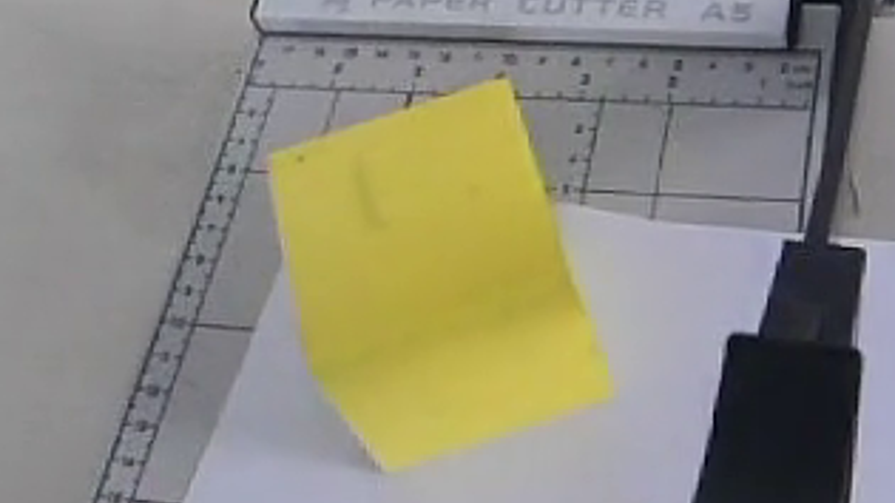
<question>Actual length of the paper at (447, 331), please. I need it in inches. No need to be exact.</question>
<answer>3 in</answer>
